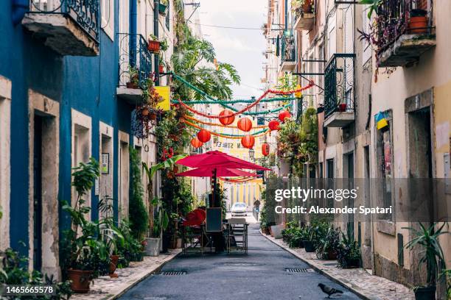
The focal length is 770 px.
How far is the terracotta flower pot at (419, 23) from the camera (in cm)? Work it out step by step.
Edges: (409, 24), (427, 24)
True size ≈ 25.8 cm
Size in the image = 427 − 409 = 18 px
Distance from the camera = focal length × true size ÷ size in the image = 770 × 25.8 ÷ 18 = 1103.7 cm
